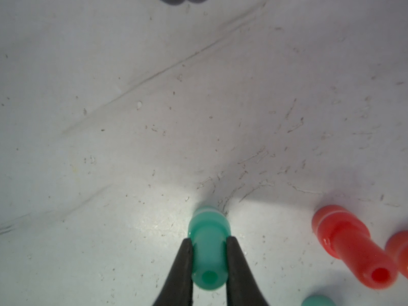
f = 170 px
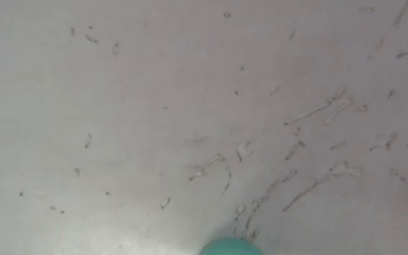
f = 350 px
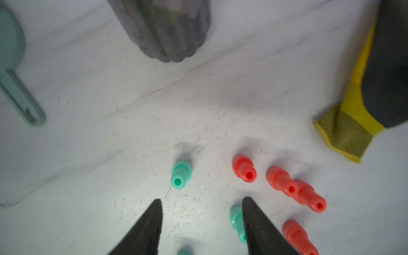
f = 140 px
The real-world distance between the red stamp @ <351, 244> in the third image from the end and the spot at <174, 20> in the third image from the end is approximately 15.5 cm.
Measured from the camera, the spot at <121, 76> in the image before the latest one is 10.8 cm away.
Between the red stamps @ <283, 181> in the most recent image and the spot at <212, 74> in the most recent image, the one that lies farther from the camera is the spot at <212, 74> in the most recent image.
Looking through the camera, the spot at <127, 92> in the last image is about 19.9 cm away.
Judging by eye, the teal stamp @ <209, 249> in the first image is 8.4 cm from the camera.
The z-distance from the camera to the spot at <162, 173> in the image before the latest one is 11.2 cm.
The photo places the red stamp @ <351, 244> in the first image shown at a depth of 8.8 cm.
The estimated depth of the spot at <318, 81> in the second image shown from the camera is 10.1 cm.
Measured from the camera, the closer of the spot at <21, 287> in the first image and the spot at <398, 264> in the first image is the spot at <398, 264> in the first image.
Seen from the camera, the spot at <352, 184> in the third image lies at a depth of 19.8 cm.
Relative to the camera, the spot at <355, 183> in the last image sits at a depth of 19.7 cm.
